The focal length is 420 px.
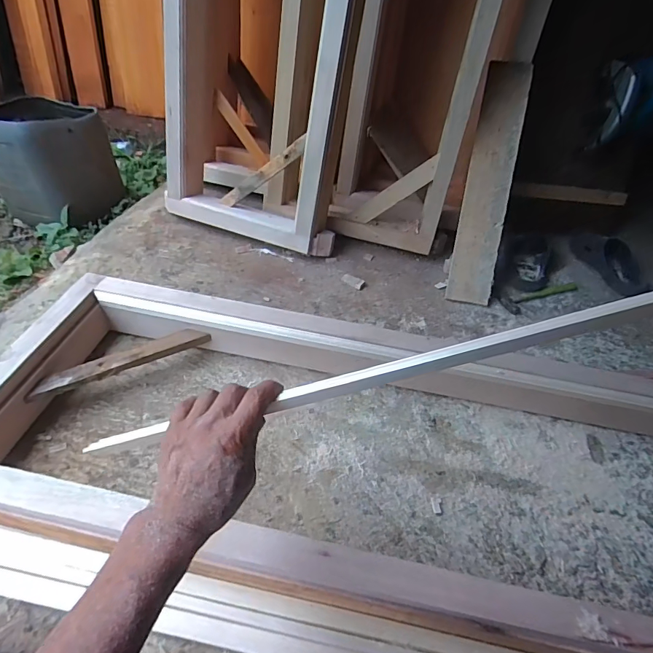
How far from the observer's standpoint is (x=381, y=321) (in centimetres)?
97.3

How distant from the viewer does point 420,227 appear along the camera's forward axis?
1.11 m

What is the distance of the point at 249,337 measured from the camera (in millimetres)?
838

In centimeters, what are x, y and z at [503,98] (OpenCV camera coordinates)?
(42.7, -54.9, 98.5)

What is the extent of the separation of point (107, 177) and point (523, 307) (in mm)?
1298

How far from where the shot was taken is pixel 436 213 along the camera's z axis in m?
1.07

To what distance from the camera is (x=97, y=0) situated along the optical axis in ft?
5.43

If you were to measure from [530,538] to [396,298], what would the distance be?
22.55 inches

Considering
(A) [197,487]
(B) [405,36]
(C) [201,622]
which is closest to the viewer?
(A) [197,487]

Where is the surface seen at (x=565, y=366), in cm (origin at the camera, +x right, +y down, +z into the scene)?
(49.4, 8.3, 84.5)

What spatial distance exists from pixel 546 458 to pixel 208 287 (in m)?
0.81

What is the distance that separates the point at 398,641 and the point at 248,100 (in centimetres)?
150.5

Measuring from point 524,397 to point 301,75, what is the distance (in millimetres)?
910

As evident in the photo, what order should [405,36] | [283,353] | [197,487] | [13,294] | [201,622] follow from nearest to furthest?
[197,487] → [201,622] → [283,353] → [13,294] → [405,36]

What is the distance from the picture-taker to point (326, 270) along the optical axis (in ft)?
3.60

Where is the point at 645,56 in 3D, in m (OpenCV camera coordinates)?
(0.727, -0.615, 0.924)

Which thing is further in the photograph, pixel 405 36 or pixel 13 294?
pixel 405 36

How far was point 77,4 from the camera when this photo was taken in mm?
1647

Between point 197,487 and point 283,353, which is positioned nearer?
point 197,487

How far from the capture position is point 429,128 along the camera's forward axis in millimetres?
1248

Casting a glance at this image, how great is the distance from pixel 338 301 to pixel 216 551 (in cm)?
62.0

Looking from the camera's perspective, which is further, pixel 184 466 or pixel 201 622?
pixel 201 622

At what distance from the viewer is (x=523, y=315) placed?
3.336 feet
